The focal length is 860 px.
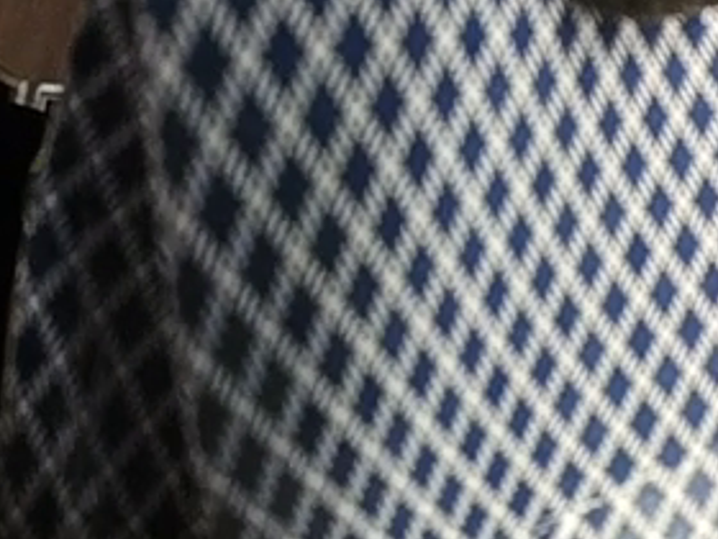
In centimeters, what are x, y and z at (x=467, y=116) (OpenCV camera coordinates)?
(0.6, -0.8, 4.5)

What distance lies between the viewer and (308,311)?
0.147 feet

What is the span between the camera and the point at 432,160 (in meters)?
0.04

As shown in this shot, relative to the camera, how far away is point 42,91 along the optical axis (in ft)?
0.79

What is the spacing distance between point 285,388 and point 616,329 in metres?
0.02

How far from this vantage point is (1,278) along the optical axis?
0.748 feet

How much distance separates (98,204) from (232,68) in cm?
1.5

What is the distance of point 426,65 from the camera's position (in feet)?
0.14

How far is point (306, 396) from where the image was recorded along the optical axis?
4.7 cm

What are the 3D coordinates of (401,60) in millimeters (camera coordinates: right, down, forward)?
(2, -11, 44)

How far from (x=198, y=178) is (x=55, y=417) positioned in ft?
0.07

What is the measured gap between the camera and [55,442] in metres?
0.05

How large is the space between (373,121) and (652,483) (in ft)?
0.10

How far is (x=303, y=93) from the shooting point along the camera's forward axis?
0.139 ft

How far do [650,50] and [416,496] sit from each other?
0.03 meters

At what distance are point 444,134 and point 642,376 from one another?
0.066ft

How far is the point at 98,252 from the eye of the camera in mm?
52

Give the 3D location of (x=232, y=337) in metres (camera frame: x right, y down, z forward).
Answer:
(-0.007, 0.004, 0.045)
